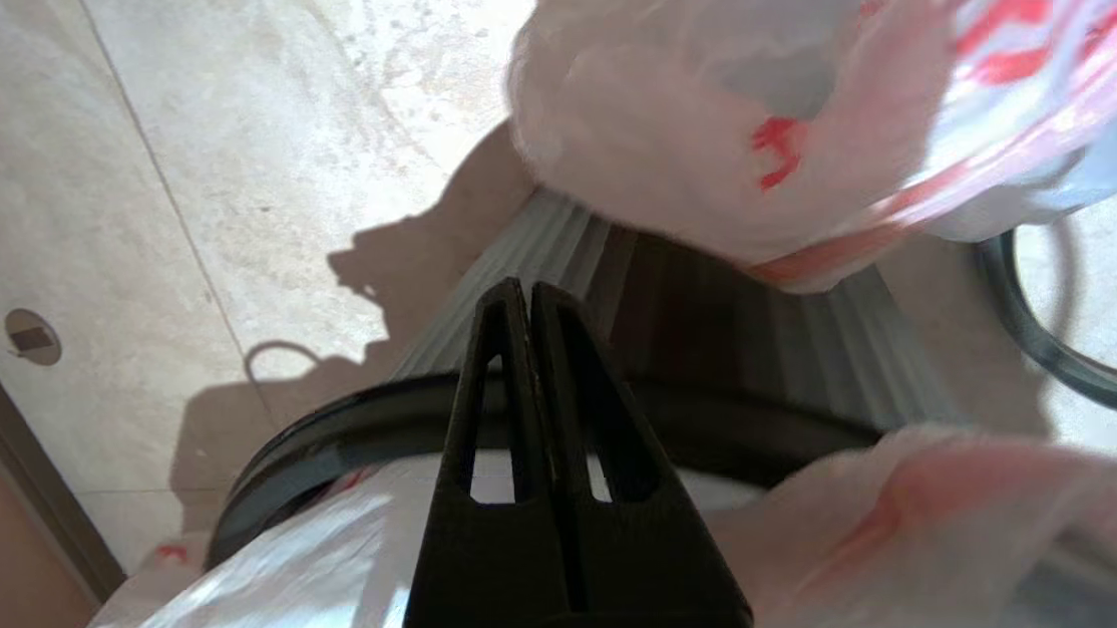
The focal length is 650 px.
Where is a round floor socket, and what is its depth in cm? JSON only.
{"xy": [36, 343], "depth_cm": 59.6}
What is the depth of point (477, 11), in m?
0.35
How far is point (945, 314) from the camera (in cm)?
36.0
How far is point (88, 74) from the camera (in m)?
0.44
